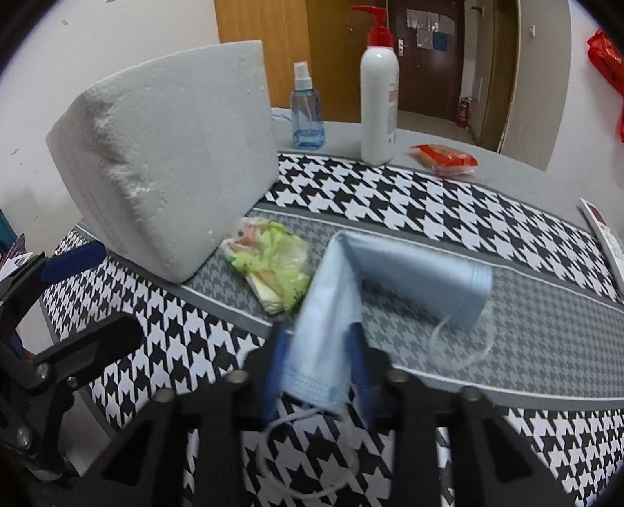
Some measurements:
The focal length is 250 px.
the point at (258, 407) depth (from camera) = 7 cm
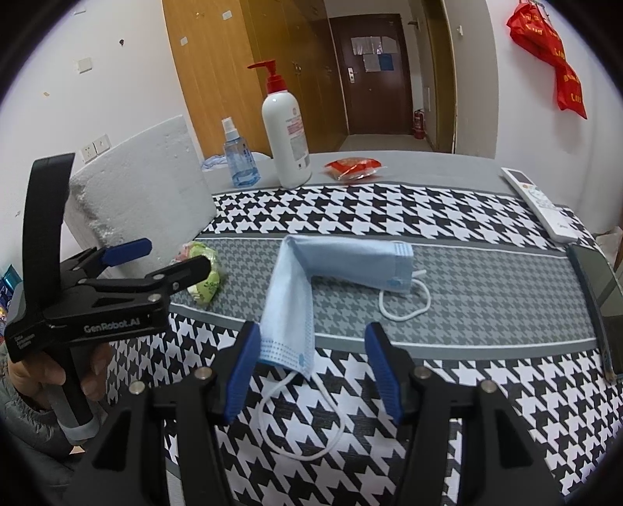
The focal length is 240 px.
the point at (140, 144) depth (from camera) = 18 cm
